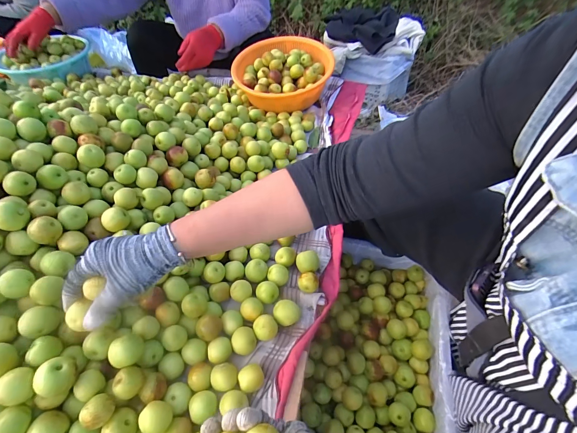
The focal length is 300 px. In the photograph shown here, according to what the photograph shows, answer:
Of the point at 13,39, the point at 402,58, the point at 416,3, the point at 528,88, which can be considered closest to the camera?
the point at 528,88

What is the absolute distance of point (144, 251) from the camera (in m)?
0.305

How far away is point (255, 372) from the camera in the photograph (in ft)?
1.220

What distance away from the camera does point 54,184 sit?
42.3 centimetres

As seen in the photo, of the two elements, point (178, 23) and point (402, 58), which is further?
point (402, 58)

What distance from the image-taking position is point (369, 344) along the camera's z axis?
55.1 cm

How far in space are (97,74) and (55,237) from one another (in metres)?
0.838

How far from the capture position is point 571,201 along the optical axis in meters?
0.148

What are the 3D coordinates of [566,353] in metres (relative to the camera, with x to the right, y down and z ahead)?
(0.161, 0.079, 0.173)

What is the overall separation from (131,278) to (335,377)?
1.254 feet

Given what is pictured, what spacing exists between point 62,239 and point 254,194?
0.273 meters

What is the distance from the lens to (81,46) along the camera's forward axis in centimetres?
92.8

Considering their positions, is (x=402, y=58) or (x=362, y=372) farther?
(x=402, y=58)

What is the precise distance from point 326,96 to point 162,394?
2.508ft

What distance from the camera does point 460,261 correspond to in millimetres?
460

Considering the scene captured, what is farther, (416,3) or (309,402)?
(416,3)

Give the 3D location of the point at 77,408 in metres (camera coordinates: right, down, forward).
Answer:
(-0.236, 0.214, 0.333)

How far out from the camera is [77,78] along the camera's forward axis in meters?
0.861

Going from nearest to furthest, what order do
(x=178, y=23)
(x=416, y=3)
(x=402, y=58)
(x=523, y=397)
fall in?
(x=523, y=397) → (x=178, y=23) → (x=402, y=58) → (x=416, y=3)

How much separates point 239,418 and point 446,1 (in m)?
2.310

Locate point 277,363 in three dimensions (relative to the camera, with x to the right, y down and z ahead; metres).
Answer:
(-0.014, 0.194, 0.395)

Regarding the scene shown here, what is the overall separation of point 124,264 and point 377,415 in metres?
0.465

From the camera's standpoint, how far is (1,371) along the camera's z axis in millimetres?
311
